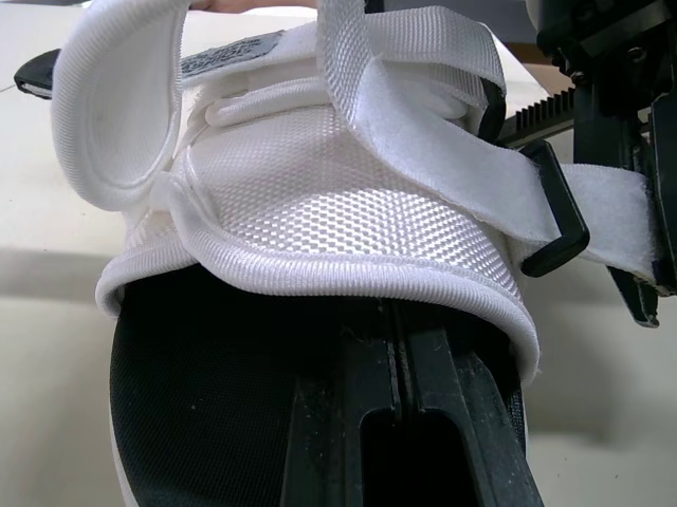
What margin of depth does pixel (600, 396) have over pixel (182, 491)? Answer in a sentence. The camera's distance to pixel (600, 396) is greater than its distance to pixel (182, 491) by 1.4 inches.
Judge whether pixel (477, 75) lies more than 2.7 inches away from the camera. yes
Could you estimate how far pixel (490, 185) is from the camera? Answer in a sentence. The image puts pixel (490, 185) at a depth of 3.3 inches.
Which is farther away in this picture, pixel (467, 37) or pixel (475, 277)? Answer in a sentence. Comparing how far pixel (467, 37) and pixel (475, 277) are from the camera, the farther is pixel (467, 37).
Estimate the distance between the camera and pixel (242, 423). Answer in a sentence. The camera sees pixel (242, 423) at a depth of 3.2 inches.
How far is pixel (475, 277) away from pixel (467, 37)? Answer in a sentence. The distance of pixel (475, 277) from pixel (467, 37) is about 2.3 inches.
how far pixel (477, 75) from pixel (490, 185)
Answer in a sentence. From pixel (477, 75) to pixel (490, 185) it is 1.2 inches.
